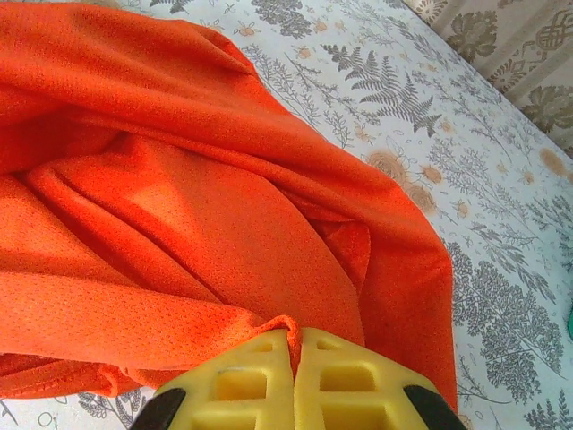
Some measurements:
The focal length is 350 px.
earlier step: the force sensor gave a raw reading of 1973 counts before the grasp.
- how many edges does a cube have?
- a cube has 12 edges.
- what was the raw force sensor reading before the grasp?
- it was 1973 counts.
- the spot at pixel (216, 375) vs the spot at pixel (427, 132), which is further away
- The spot at pixel (427, 132)
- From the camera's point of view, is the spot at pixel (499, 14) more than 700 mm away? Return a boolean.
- False
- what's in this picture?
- a yellow gripper is pinching a bright orange piece of fabric that's lying on a pale surface with a grey plant print.
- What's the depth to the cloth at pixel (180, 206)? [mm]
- About 158 mm
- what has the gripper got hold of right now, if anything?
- it's pinching a fold of the orange fabric.
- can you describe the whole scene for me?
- a crumpled orange fabric is spread over a whitish surface printed with grey ferns and leafy sprigs. yellow gripper fingers at the bottom are closed on a bit of the fabric. in the top right corner there's a beige patterned material.
